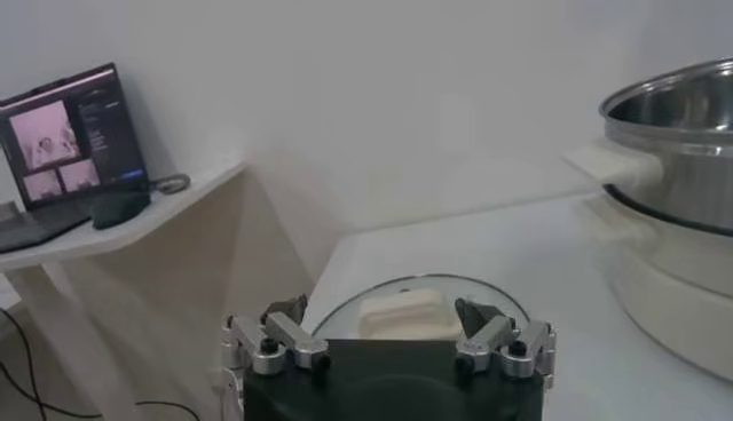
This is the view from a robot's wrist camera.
(1) What distance separates the surface at (211, 132) from the camera?
Options: 156.8 centimeters | 313.6 centimeters | 78.4 centimeters | 626.9 centimeters
Solution: 78.4 centimeters
(2) Depth order question: does the surface at (117, 272) come after the surface at (454, 17) going away from the camera?
Options: No | Yes
Solution: Yes
(3) Q: distance between the surface at (454, 17) and the surface at (150, 371)?
Options: 122.5 centimeters | 178.9 centimeters | 57.4 centimeters | 83.8 centimeters
Solution: 122.5 centimeters
(4) If I'm looking through this camera, how far away is the surface at (172, 282)?
Options: 44.7 centimeters | 96.1 centimeters | 140.7 centimeters | 65.6 centimeters
Solution: 96.1 centimeters
